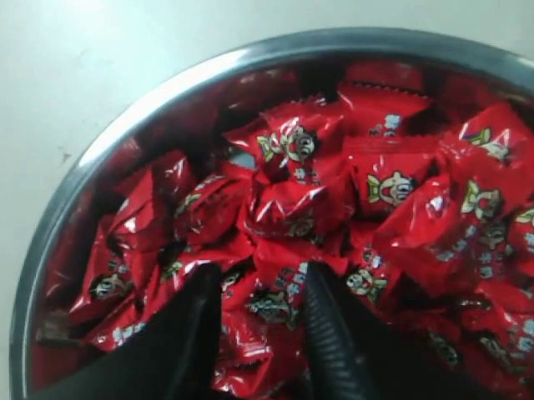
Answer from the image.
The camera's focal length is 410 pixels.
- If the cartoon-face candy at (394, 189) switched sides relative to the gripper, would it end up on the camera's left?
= yes
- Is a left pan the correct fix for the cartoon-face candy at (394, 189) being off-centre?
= no
